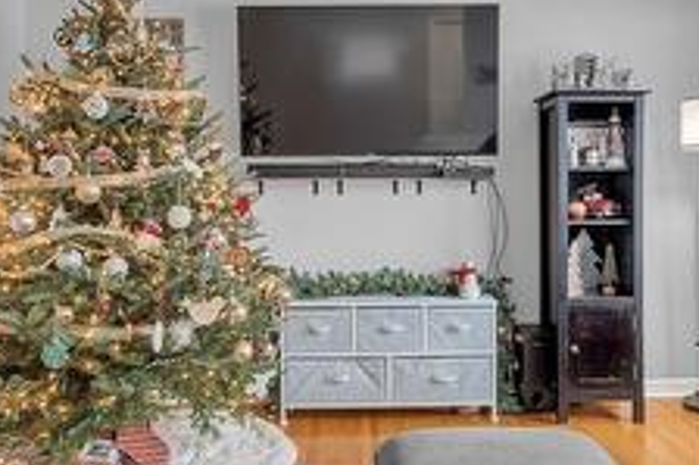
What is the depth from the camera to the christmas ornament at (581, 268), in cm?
384.6
